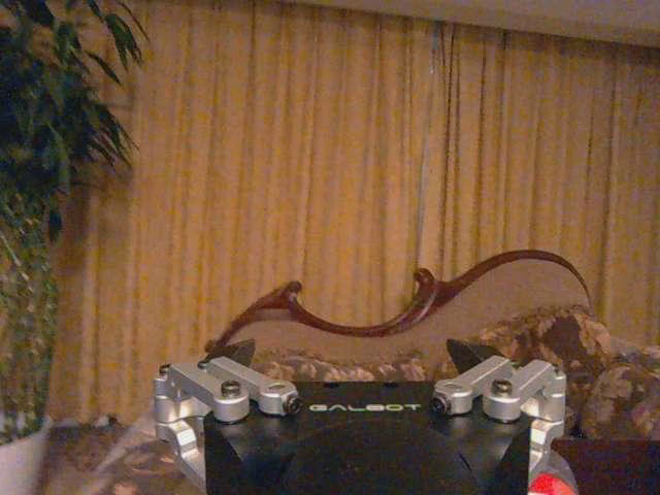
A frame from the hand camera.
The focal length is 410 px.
The distance between the lens and the surface at 134,156 is 2.07 m.
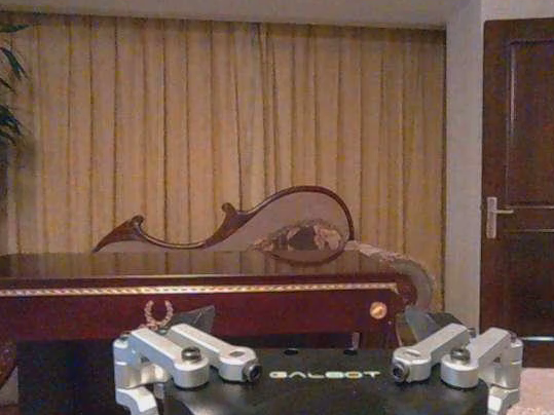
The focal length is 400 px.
The distance between the lens and the surface at 550,190 is 2.23 m.
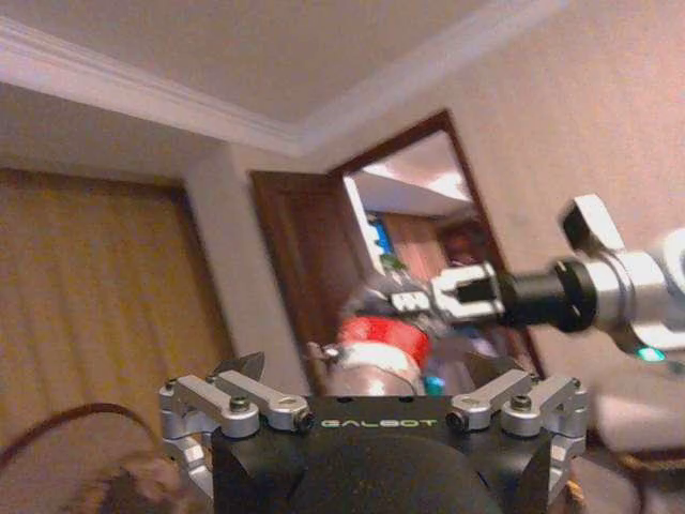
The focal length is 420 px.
The distance between the lens and the surface at 298,286 is 2.12 m.
